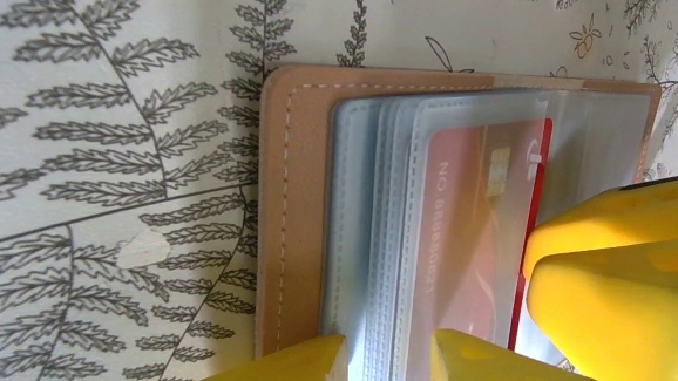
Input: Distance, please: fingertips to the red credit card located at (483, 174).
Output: Around 1.7 in, I'd say.
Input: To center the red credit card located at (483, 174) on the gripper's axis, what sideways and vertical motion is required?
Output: You'd move 0.8 in right and 1.2 in up.
